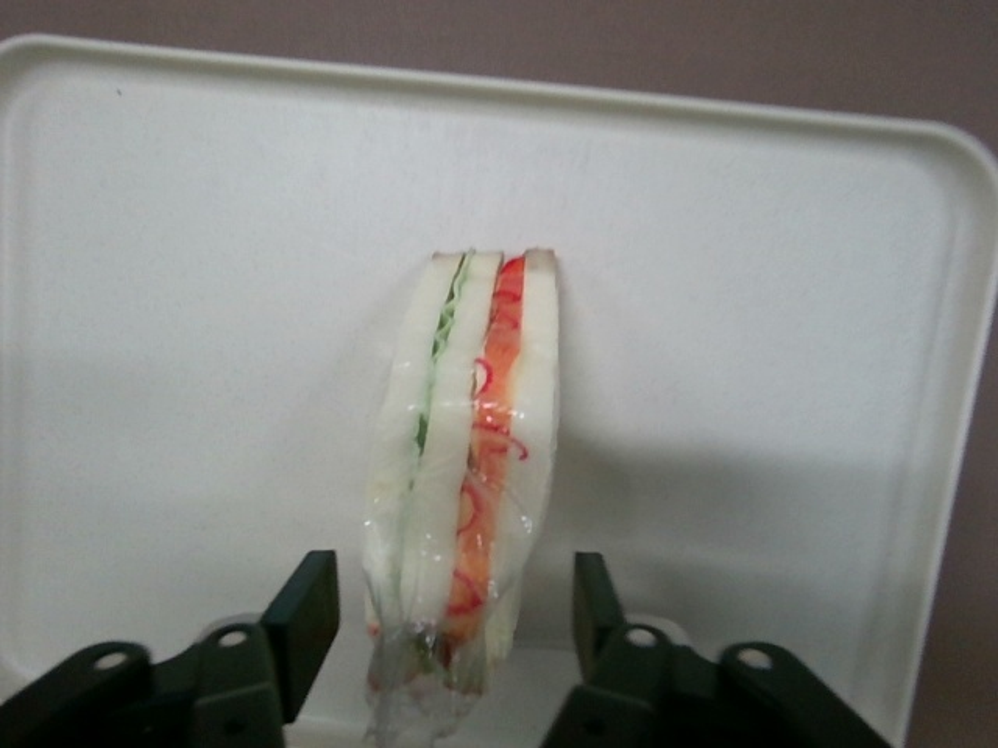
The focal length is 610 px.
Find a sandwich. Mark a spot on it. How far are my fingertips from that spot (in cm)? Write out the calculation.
Where the fingertips would meet: pixel (458, 575), depth ≈ 16.3 cm
Sandwich: pixel (467, 469), depth ≈ 15.7 cm
Forward = object depth − fingertip depth = 15.7 − 16.3 = -0.6 cm
Right of the fingertips ≈ 0.3 cm
Down from the fingertips ≈ -3.0 cm
Distance = √(forward² + right² + down²) = √((-0.6)² + 0.3² + (-3.0)²) = 3.1 cm
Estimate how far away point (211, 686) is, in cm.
9.9
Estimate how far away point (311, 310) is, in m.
0.234
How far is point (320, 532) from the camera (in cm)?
24.3
